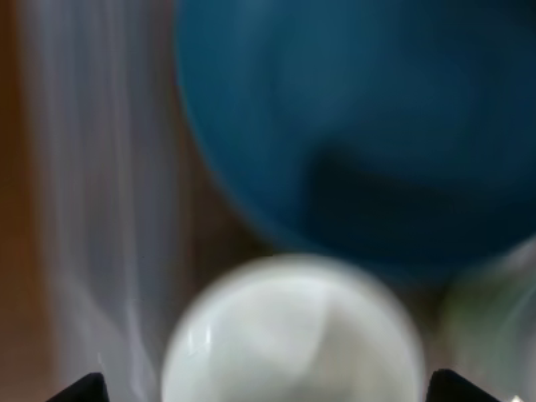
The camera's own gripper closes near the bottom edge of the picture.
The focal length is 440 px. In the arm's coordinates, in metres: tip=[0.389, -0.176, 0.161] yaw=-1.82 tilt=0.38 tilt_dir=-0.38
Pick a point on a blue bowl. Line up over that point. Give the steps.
Blue bowl: at (404, 120)
Going straight down, the gripper lands at: (257, 276)
Offset right in the picture ≈ 0.079 m
Offset up in the picture ≈ 0.089 m
Picture right, in the arm's axes = (cos(yaw), sin(yaw)) = (cos(-1.82), sin(-1.82)) = (-0.247, -0.969)
Picture up, in the arm's axes = (-sin(yaw), cos(yaw)) = (0.969, -0.247)
Move = offset right × picture right + offset up × picture up = 0.079 × (-0.247, -0.969) + 0.089 × (0.969, -0.247) = (0.067, -0.099) m
New position = tip + move = (0.389, -0.176) + (0.067, -0.099) = (0.456, -0.275) m
Distance to move = √(0.067² + (-0.099)²) = 0.120 m
Lined up before the move (within 0.02 m)? 0.120 ≥ 0.02, so no
